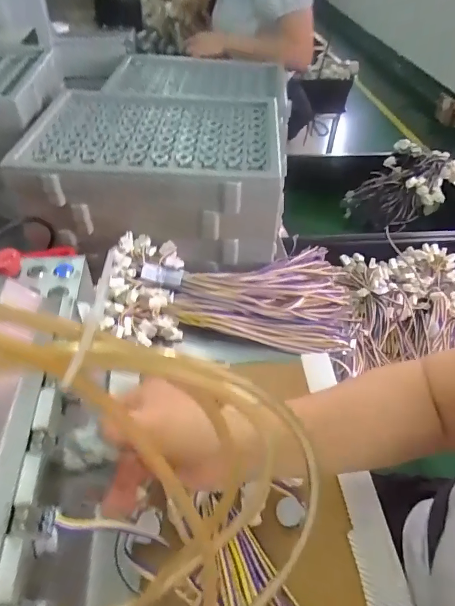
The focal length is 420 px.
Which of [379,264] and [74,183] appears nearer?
[74,183]

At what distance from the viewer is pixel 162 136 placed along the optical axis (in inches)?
27.04

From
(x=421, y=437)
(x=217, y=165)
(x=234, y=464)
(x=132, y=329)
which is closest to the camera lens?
(x=234, y=464)

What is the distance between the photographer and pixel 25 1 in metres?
1.033

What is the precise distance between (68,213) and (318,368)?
16.69 inches

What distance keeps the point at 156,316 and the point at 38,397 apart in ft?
1.026

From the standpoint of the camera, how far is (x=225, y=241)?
0.660 meters

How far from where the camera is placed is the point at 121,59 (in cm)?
109.0

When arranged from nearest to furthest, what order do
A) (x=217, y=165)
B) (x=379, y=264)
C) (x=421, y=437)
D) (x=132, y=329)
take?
(x=421, y=437) < (x=132, y=329) < (x=217, y=165) < (x=379, y=264)

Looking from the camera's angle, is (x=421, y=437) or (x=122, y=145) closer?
(x=421, y=437)

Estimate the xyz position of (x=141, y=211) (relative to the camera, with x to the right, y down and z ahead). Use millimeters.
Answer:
(-127, -136, 623)

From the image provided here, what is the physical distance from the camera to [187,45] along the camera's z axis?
1213mm

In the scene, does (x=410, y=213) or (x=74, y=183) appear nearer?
(x=74, y=183)

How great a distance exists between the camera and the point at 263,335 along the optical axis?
1.969 feet

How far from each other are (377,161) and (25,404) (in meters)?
1.421

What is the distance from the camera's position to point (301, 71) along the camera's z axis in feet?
5.325

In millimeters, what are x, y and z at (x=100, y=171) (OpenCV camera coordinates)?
(-175, -181, 579)

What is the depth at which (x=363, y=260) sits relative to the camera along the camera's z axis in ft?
3.164

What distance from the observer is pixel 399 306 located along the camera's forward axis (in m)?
0.887

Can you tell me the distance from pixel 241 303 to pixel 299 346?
4.09 inches

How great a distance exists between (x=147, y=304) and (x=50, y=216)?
208 millimetres

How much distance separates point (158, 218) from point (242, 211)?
0.127 m

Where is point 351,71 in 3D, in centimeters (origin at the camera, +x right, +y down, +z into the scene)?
(55.4, -103.0, 186.2)
